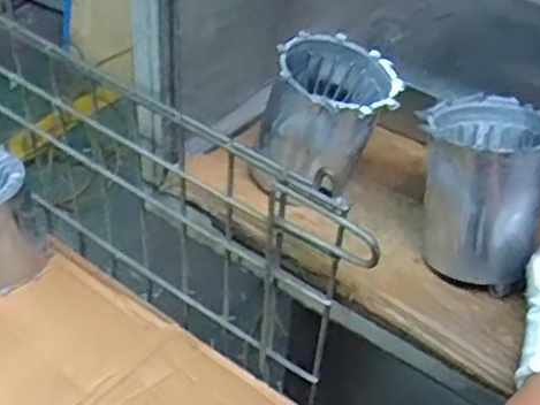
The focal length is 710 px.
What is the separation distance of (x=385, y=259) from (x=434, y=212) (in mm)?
60

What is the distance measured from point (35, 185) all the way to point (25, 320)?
0.465 ft

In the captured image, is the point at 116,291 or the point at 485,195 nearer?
the point at 485,195

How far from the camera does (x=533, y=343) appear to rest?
460 mm

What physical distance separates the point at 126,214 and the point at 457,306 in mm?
322

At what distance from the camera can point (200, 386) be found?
63.8 cm

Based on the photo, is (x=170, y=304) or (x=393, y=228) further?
(x=170, y=304)

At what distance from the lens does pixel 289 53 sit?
56.0cm

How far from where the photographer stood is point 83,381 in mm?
640

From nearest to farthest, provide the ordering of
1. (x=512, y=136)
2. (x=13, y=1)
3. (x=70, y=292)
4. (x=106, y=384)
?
(x=512, y=136) → (x=106, y=384) → (x=70, y=292) → (x=13, y=1)

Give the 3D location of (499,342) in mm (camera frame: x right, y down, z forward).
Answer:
(163, 99, 502)

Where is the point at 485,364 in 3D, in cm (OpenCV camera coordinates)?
(14.9, 11.2, 49.0)

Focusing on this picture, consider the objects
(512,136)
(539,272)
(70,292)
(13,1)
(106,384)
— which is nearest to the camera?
(539,272)

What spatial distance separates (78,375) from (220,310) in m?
0.140

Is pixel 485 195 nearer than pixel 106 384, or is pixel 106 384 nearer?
pixel 485 195

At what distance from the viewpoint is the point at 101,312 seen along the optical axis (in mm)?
692

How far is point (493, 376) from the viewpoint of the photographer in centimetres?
48.6

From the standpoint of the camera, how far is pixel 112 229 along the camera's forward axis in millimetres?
703

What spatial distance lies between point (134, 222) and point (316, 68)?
22.6cm

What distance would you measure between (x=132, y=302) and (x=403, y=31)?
1.279ft

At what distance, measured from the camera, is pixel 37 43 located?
604mm

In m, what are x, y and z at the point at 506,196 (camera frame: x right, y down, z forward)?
(0.166, -0.004, 0.496)

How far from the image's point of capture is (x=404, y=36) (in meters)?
0.732
